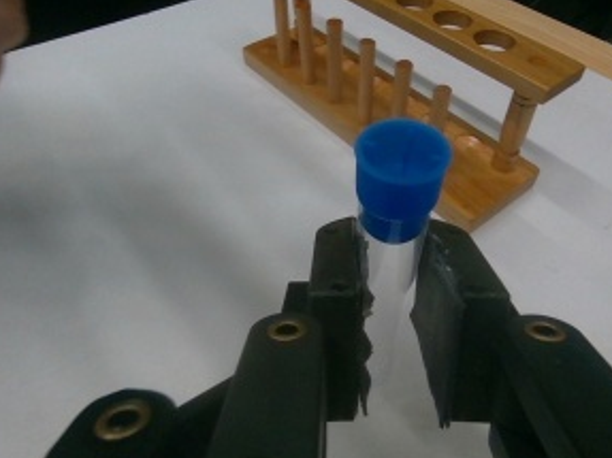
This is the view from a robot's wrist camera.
### How much more depth does the spot at column 510, row 214 have than the blue cap at column 401, row 175, in cm?
Something like 21.5 centimeters.

### Given the spot at column 41, row 439 and the spot at column 73, row 329, return the one farther from the camera.
Farther: the spot at column 73, row 329

### Give me the direct distance from the blue cap at column 401, row 175 to the spot at column 41, row 439. Answer in cm.
About 21.4 centimeters, straight-line.

